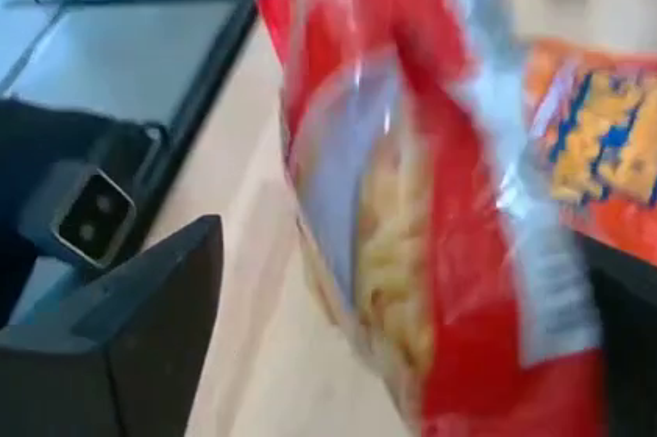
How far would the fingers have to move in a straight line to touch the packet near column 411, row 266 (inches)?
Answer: Distance is 1.5 inches.
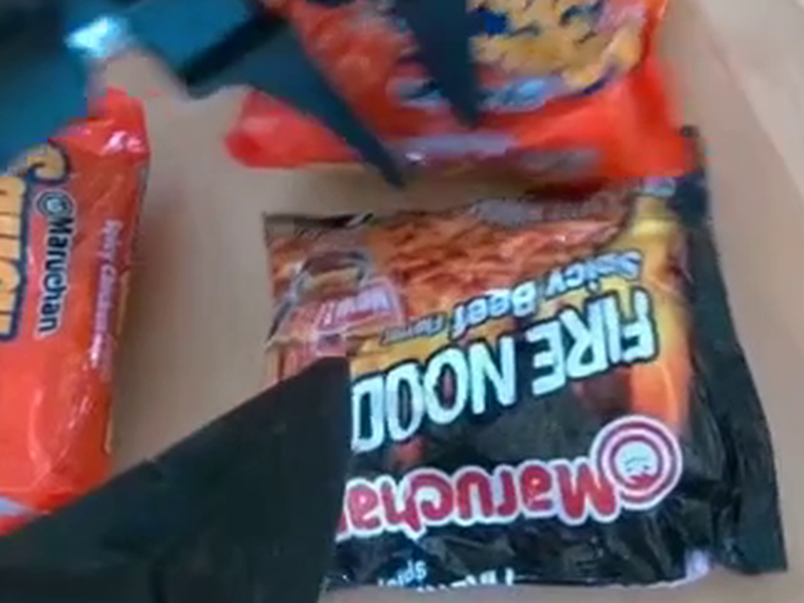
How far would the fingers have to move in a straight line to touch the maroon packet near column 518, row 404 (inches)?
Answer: Distance is 3.7 inches.
